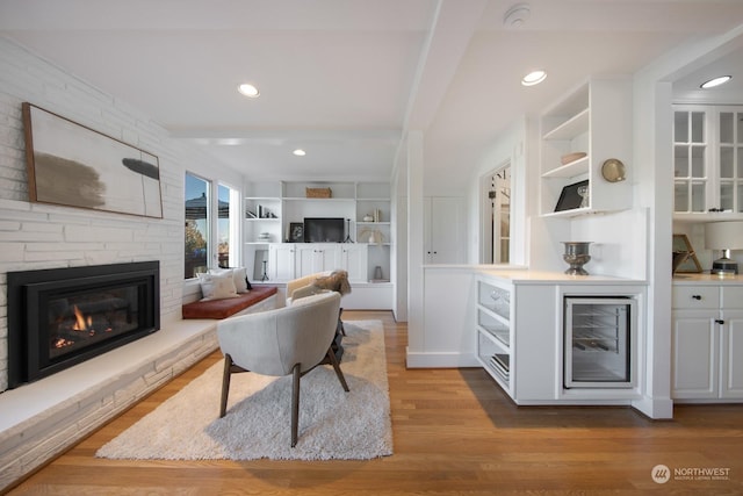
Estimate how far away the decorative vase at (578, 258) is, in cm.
211.3
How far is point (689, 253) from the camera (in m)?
2.21
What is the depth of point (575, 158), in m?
2.09
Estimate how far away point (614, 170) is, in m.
1.86
